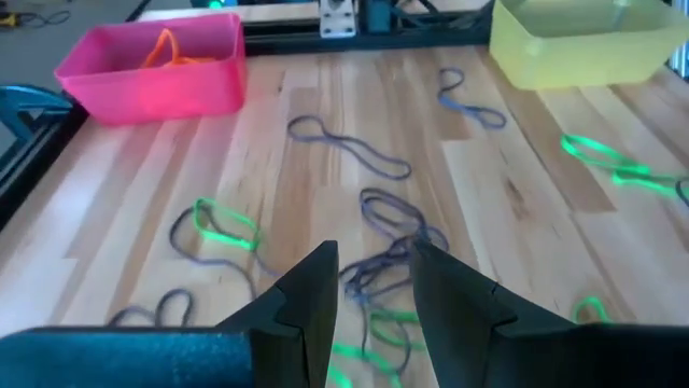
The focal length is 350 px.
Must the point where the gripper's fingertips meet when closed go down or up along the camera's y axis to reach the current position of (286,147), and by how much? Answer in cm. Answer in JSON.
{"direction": "up", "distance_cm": 7.1}

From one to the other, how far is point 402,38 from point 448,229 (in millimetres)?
314

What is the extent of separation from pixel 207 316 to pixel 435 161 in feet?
0.80

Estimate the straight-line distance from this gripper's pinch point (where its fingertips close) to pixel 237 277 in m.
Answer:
0.19

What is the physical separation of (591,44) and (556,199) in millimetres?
193

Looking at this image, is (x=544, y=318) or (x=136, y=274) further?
(x=136, y=274)

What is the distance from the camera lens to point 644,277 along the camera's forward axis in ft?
0.84

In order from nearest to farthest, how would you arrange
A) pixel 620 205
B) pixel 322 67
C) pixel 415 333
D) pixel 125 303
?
1. pixel 415 333
2. pixel 125 303
3. pixel 620 205
4. pixel 322 67

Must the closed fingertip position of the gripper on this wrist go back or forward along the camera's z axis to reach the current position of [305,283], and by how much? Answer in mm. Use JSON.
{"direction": "back", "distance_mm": 36}

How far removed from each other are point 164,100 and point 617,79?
0.53 metres

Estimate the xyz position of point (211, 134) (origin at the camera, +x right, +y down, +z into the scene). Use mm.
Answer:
(-150, -69, 386)

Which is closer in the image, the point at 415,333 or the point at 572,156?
the point at 415,333

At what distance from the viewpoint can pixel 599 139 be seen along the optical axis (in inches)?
14.03

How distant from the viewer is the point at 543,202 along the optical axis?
0.31 meters

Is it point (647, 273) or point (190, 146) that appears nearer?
point (647, 273)

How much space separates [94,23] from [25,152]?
3.17 m

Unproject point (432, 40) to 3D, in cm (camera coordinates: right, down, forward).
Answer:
(12.0, -22.0, 48.9)

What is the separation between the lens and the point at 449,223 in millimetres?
295

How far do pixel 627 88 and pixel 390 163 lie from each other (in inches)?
12.40

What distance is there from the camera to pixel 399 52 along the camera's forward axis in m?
0.49

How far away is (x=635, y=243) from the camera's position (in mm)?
275

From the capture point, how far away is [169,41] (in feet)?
1.45

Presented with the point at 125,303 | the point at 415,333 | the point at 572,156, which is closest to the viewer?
the point at 415,333

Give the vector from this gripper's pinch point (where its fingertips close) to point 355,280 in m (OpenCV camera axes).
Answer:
(-0.003, 0.043, 0.149)

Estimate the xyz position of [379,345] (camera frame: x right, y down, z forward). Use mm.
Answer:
(22, 99, 231)

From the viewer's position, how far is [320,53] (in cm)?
49.5

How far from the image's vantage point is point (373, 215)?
0.30m
